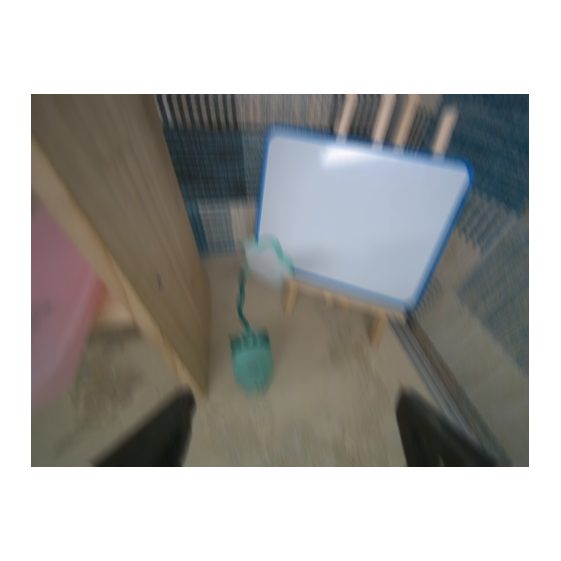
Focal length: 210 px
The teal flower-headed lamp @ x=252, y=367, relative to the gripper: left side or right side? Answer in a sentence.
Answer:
To center on the teal flower-headed lamp @ x=252, y=367, the arm must translate left.
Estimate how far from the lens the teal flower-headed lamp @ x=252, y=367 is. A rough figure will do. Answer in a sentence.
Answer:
The estimated depth of the teal flower-headed lamp @ x=252, y=367 from the camera is 11 inches.
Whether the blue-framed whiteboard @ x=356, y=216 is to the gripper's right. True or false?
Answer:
True
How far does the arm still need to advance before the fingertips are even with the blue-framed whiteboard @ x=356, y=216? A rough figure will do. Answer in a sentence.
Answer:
The approach-axis offset between the TCP and the blue-framed whiteboard @ x=356, y=216 is 11 inches.
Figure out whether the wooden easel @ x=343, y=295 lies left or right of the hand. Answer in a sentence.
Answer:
The wooden easel @ x=343, y=295 is positioned to the gripper's right.
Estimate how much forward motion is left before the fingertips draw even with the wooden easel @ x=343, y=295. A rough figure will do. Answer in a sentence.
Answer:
The wooden easel @ x=343, y=295 lies ahead of the gripper tips, along the gripper axis, by 11 inches.
